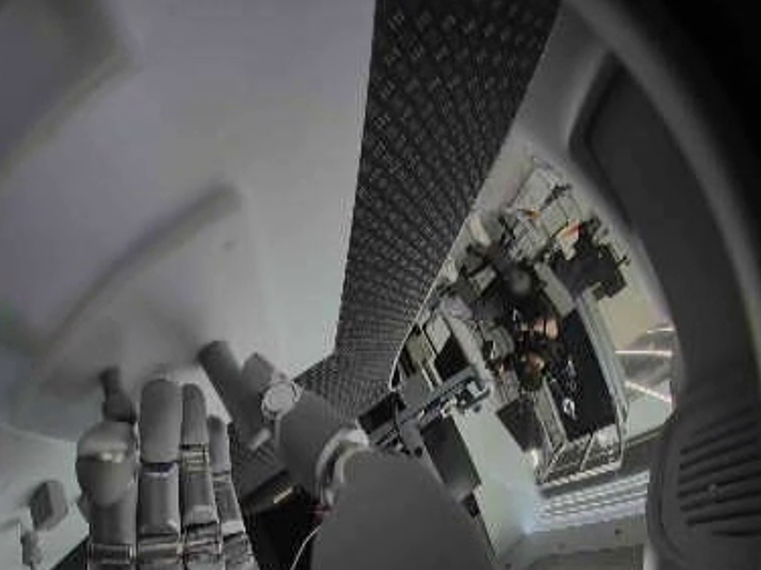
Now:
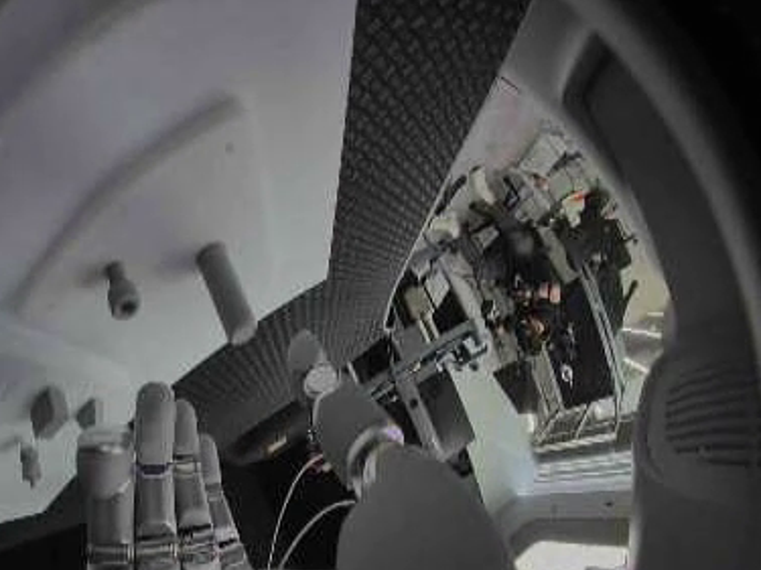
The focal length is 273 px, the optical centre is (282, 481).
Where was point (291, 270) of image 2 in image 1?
[296, 352]
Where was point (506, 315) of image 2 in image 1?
[506, 354]
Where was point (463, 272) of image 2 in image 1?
[462, 315]
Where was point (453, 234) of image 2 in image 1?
[451, 278]
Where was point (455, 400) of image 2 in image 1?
[459, 443]
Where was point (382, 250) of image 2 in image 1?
[389, 319]
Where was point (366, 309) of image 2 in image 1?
[373, 372]
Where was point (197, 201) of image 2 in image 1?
[196, 300]
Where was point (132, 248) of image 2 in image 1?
[128, 354]
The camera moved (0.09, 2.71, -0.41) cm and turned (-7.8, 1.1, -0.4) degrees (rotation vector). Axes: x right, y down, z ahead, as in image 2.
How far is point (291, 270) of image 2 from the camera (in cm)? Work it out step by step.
Match in image 1: (296, 352)
Lens distortion: too large to triangulate
Estimated depth ≈ 18.7 cm
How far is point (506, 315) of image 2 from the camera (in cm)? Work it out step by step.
Match in image 1: (506, 354)
Lens distortion: too large to triangulate
Estimated depth ≈ 206.4 cm
